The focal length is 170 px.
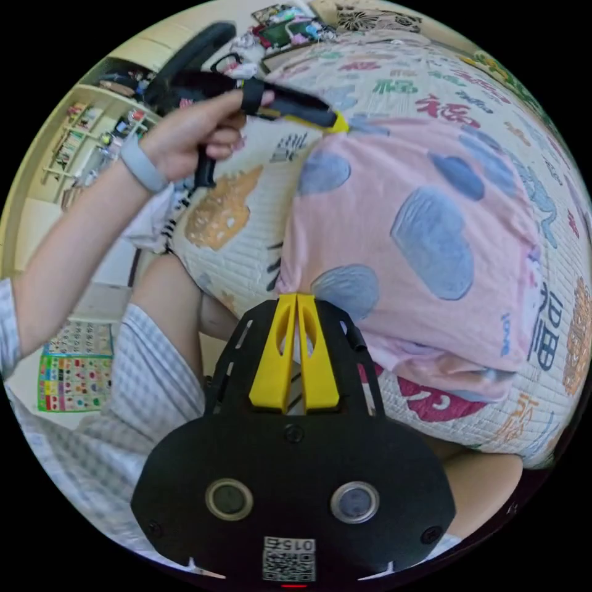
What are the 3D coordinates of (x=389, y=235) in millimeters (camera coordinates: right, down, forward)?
(61, -43, 101)

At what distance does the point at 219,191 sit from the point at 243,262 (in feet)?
0.50

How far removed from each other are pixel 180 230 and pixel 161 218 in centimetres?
7.9

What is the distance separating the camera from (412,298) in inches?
3.76

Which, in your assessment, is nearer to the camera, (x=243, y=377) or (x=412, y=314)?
(x=243, y=377)

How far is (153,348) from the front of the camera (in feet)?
0.58

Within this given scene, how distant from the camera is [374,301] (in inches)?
4.29

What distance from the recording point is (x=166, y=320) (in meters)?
0.21

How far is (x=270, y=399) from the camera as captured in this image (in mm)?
59

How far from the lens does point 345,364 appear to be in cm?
7.2

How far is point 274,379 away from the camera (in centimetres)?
6.7

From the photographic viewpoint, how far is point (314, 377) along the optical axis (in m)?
0.07

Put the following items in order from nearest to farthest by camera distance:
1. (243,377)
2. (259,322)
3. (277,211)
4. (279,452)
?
(279,452) → (243,377) → (259,322) → (277,211)

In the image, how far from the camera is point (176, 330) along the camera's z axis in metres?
0.23

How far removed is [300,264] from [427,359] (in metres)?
0.12

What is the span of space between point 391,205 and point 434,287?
0.203 feet

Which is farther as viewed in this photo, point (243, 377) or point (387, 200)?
point (387, 200)

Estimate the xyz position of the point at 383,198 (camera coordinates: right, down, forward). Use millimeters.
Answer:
(61, -72, 102)

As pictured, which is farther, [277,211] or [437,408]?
[277,211]

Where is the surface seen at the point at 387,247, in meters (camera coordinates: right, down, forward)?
(0.059, -0.034, 0.102)

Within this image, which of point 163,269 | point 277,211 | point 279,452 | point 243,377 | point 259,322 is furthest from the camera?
point 163,269

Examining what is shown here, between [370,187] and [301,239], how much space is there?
67 millimetres

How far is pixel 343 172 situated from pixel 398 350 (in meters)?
0.14
